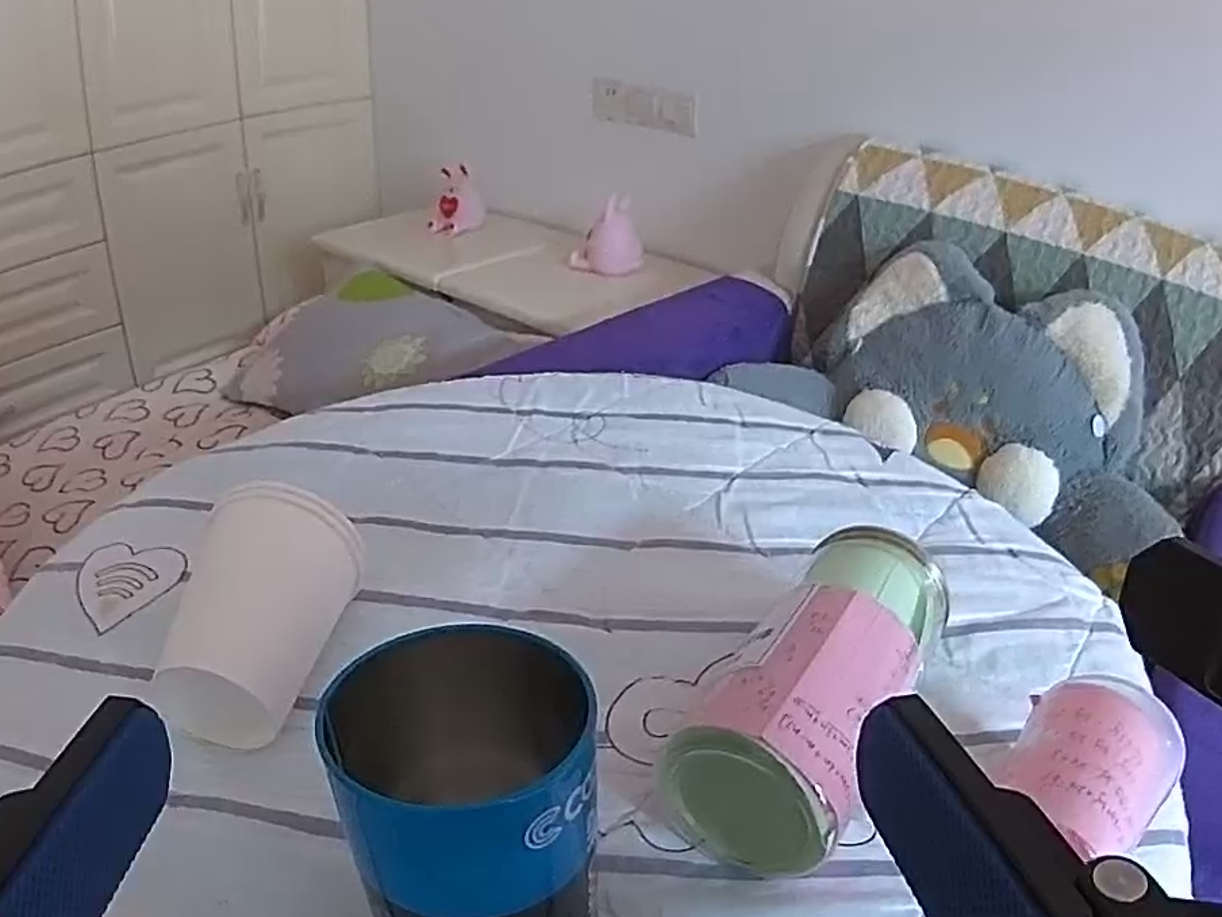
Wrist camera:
[request] If this image were projected onto a thin screen and watched from in front of the screen, would the small pink cup at x=1101, y=754 appear to the left or right of the white paper cup at x=273, y=576?
[reply] right
[request] Moving straight from the camera at a steady speed, which of the white paper cup at x=273, y=576 or the white nightstand at x=514, y=271 would be reached sooner?
[reply] the white paper cup
[request] Turn the image a quarter turn anticlockwise: which of the white nightstand at x=514, y=271 or the small pink cup at x=1101, y=754 is then nearer the right-hand edge?
[reply] the small pink cup
[request] Suppose a radar at the camera lens pinged once. Would the echo off the small pink cup at x=1101, y=754 arrive before the echo off the white paper cup at x=273, y=576?
[reply] yes
[request] Would the left-right distance between the small pink cup at x=1101, y=754 and the white nightstand at x=514, y=271 start shrinking if the small pink cup at x=1101, y=754 rolled toward the right of the picture?
[reply] no
[request] Would the small pink cup at x=1101, y=754 lead if the white nightstand at x=514, y=271 and the small pink cup at x=1101, y=754 got reeled in toward the camera together?
[reply] yes
